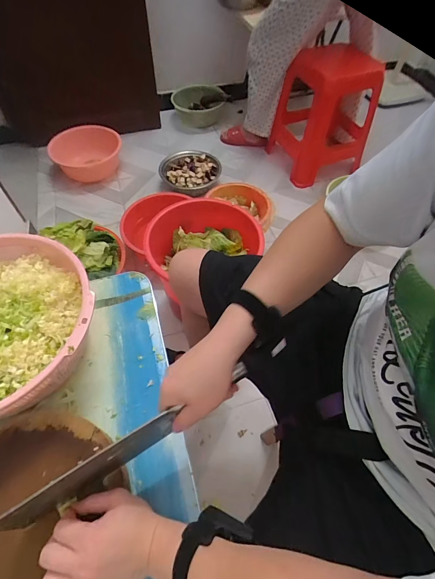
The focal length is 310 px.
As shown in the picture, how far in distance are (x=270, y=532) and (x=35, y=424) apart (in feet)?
1.19

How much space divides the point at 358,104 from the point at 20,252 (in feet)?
4.60

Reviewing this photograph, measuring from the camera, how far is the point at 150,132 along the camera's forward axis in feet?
5.22

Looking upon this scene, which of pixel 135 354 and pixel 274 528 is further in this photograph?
pixel 135 354

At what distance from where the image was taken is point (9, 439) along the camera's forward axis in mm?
430

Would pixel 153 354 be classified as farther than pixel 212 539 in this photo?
Yes

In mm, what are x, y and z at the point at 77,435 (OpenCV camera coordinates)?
(-193, 201, 433)

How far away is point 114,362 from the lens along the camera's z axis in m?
0.54

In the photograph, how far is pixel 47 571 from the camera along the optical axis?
323 mm

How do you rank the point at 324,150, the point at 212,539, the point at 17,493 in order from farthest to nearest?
the point at 324,150
the point at 17,493
the point at 212,539

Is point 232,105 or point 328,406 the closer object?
point 328,406

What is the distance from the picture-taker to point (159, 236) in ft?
3.32

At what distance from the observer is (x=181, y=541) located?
329 millimetres

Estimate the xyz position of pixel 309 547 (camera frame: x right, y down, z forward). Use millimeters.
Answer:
(120, 338, 412)

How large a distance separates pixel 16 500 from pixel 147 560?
18.8 centimetres

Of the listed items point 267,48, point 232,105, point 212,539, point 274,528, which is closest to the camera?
point 212,539

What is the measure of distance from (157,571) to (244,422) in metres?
0.60

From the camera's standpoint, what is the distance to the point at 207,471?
839 millimetres

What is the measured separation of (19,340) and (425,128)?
21.00 inches

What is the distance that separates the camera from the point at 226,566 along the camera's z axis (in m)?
0.29

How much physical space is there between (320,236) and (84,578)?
44.4 cm

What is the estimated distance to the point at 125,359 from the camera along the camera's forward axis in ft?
1.76

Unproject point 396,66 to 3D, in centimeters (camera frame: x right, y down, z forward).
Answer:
(94.0, -117.3, 165.6)
